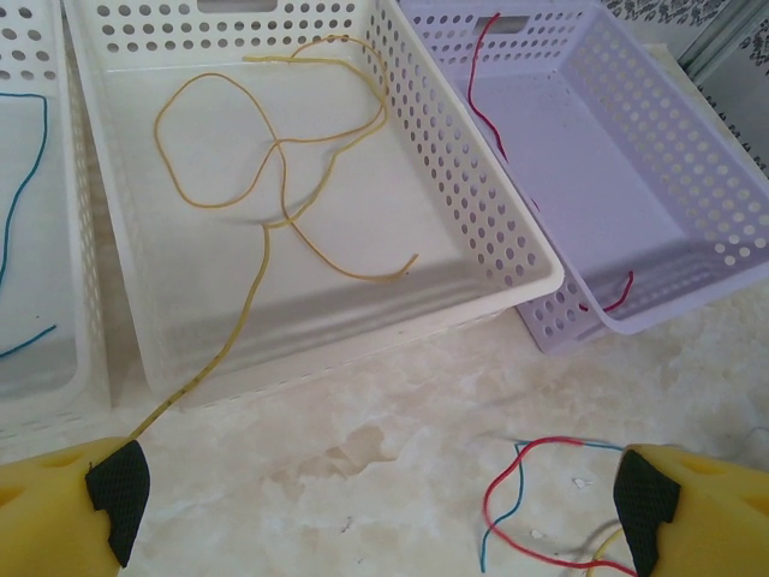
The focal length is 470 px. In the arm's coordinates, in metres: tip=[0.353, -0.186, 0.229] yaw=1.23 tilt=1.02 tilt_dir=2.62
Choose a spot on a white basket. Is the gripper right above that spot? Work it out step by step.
White basket: at (57, 287)
Going straight down, the gripper lands at: (277, 535)
Gap right in the image ≈ -0.157 m
Gap up in the image ≈ 0.138 m
Image right, in the arm's axes = (cos(yaw), sin(yaw)) = (cos(1.23), sin(1.23)) = (0.334, 0.942)
Image up, in the arm's axes = (-sin(yaw), cos(yaw)) = (-0.942, 0.334)
Move = gap right · image right + gap up · image up = -0.157 · (0.334, 0.942) + 0.138 · (-0.942, 0.334) = (-0.182, -0.102) m
New position = tip + move = (0.353, -0.186) + (-0.182, -0.102) = (0.171, -0.288) m
Distance to move = √((-0.182)² + (-0.102)²) = 0.209 m
Lined up (within 0.02 m)? 0.209 ≥ 0.02, so no
